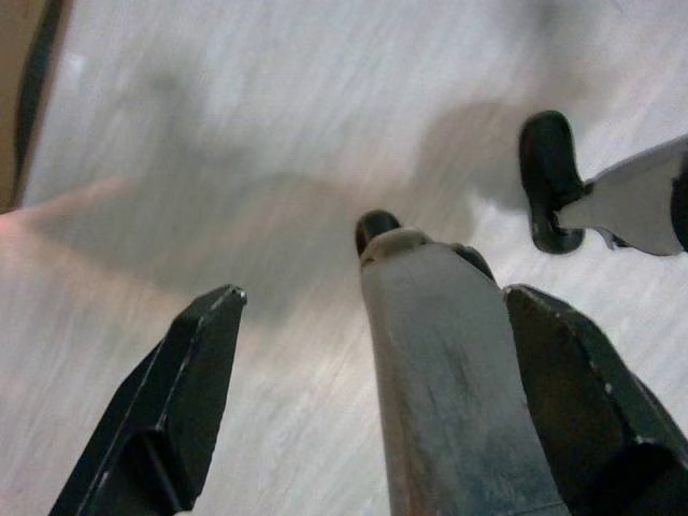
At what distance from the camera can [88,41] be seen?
504 mm

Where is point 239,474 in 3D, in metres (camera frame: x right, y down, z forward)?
(-0.151, 0.303, 0.598)

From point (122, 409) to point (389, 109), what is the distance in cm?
51.1

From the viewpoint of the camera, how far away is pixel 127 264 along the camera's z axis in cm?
54.7

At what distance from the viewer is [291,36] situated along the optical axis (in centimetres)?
51.6

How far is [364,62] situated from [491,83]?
0.159 m

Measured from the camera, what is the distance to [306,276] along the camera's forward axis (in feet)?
1.831

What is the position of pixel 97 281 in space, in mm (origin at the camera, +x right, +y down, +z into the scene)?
(-319, 32, 550)

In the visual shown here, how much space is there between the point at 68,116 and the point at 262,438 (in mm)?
476

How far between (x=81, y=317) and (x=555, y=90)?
2.190ft

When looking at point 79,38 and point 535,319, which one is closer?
point 535,319

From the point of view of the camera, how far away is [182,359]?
77 millimetres

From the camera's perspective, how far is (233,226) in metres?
0.544

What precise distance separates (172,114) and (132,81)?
60 mm

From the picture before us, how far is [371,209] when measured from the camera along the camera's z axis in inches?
21.44

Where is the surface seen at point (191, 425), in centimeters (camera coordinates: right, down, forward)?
(-2.8, 3.0, 7.8)

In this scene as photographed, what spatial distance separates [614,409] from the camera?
0.070m

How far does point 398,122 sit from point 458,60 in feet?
0.343

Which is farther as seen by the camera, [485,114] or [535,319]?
[485,114]

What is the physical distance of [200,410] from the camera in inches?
3.20

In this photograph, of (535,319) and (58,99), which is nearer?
(535,319)
